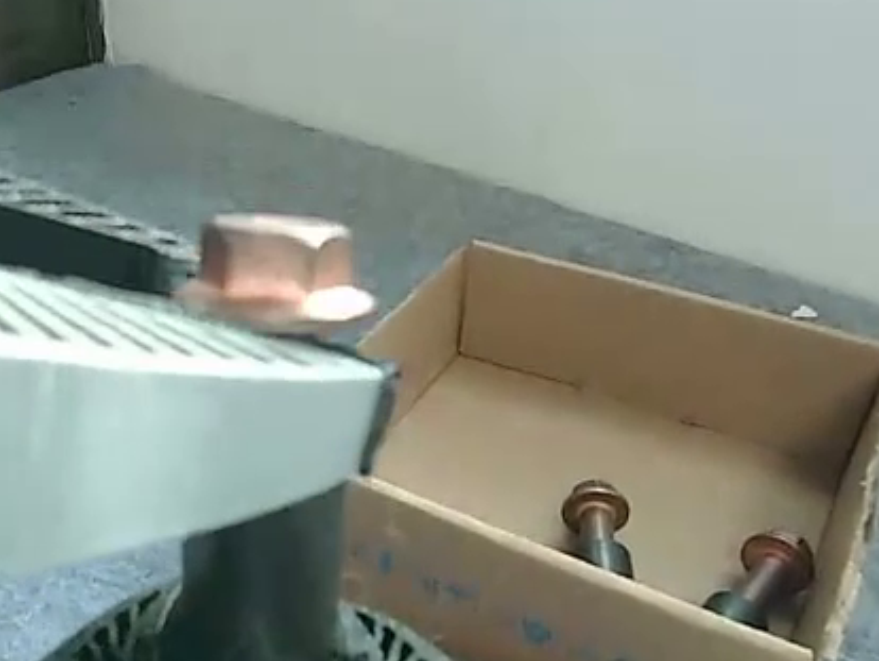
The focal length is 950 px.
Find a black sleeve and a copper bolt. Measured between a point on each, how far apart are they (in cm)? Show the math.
Black sleeve: at (247, 600), depth ≈ 10.3 cm
Copper bolt: at (272, 273), depth ≈ 9.6 cm
Offset across the image ≈ 3.4 cm
Depth offset = 10.3 − 9.6 = 0.7 cm
Total distance = √(offset across the image² + depth offset²) = √(3.4² + 0.7²) = 3.5 cm
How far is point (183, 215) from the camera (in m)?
0.535
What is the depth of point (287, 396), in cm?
7.7
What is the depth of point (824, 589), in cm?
25.0
